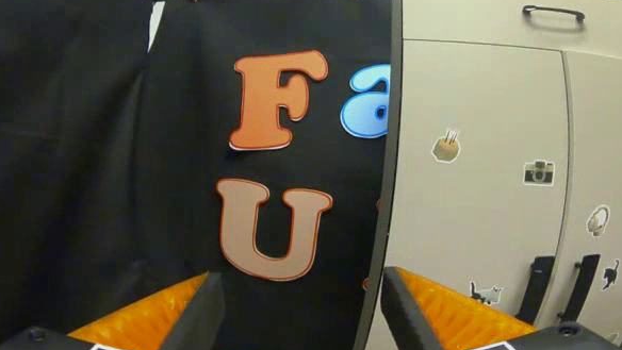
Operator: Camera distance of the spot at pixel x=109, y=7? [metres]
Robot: The depth of the spot at pixel x=109, y=7 is 0.820 metres.
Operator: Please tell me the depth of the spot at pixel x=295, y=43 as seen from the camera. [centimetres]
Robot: The spot at pixel x=295, y=43 is at a depth of 98.0 centimetres.
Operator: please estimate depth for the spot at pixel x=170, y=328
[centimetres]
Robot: In camera coordinates, the spot at pixel x=170, y=328 has a depth of 10.0 centimetres.
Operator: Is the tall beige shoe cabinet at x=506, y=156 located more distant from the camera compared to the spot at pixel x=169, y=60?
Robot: Nope.
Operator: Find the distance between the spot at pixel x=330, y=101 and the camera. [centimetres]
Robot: The spot at pixel x=330, y=101 is at a depth of 93.5 centimetres.
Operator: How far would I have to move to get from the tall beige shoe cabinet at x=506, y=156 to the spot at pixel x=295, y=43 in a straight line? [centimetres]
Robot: The Euclidean distance from the tall beige shoe cabinet at x=506, y=156 to the spot at pixel x=295, y=43 measures 75.1 centimetres.
